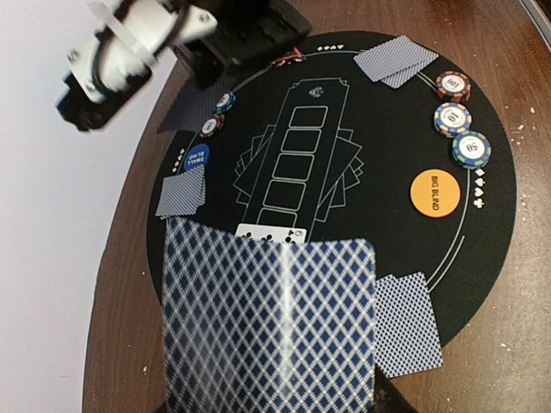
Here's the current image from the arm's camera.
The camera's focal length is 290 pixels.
Work out how far point <503, 386> is from the camera's viewpoint. I need it in centimetres. Reply in plain English. Around 16.7cm.
quick check: point <368, 274> or point <340, 20> closer to cam? Reply in plain English. Point <368, 274>, I think.
distance camera point <408, 22>
I need it in centimetres. Reply in plain English. About 33.7cm.
How far away from the viewer does point <348, 188> sit, in centimetres? Reply in plain English. 29.1cm.
How far apart, point to point, are point <503, 386> and point <408, 22>, in centimetres? Reply in plain English. approx 46.3cm
Figure out the depth difference between point <385, 20> and the closer point <267, 306>
I need it in centimetres. Reply in plain English. 29.0cm more distance.
Point <348, 188> is how far from point <385, 20>, in centimetres? Reply in plain English. My estimate is 29.4cm.
